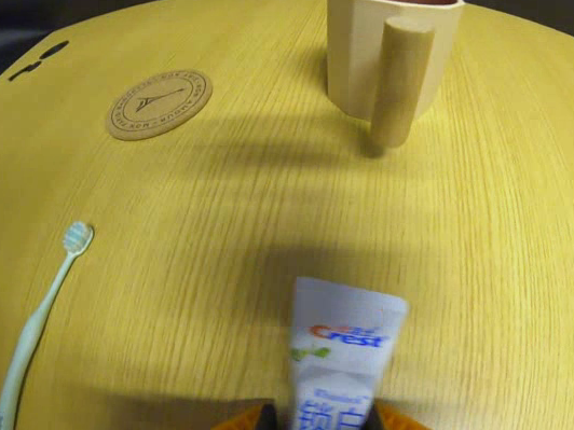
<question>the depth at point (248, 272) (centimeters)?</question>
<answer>17.0</answer>
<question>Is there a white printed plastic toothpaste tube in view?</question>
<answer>yes</answer>
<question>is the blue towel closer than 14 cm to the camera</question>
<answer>can't see any blue towel</answer>
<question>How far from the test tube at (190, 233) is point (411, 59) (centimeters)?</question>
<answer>no test tube in view</answer>
